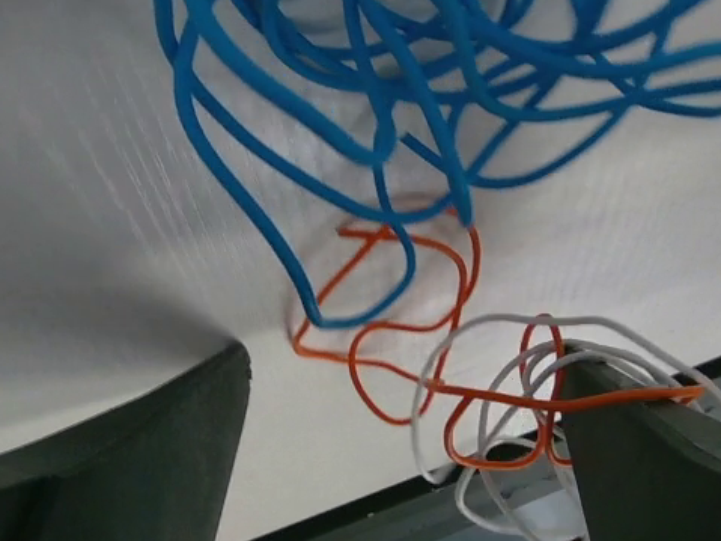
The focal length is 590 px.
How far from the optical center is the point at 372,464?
252mm

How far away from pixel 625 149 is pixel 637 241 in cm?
4.7

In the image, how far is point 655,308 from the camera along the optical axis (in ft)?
0.723

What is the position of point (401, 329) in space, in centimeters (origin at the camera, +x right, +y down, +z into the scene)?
(1.2, 1.6, 16.5)

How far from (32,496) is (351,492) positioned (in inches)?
8.89

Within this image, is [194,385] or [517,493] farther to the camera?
[517,493]

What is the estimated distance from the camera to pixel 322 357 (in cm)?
16.2

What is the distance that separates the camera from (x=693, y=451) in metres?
0.078

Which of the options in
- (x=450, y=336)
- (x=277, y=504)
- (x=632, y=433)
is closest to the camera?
(x=632, y=433)

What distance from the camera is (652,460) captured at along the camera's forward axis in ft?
0.283

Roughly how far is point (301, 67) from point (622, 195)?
0.099m

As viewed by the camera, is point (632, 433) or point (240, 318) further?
point (240, 318)

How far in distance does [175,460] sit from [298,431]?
0.100 meters

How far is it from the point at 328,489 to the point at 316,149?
0.635 ft

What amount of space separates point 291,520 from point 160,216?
0.704ft

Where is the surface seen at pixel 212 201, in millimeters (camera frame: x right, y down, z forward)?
(-26, -12, 107)

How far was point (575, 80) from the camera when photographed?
111 millimetres

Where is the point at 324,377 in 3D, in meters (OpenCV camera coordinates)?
(-0.010, 0.031, 0.174)

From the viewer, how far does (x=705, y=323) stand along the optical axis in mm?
257

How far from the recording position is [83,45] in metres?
0.079

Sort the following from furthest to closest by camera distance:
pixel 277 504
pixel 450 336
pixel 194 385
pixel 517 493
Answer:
1. pixel 517 493
2. pixel 277 504
3. pixel 450 336
4. pixel 194 385

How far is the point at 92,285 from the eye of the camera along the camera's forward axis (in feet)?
0.373

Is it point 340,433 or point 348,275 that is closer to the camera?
point 348,275
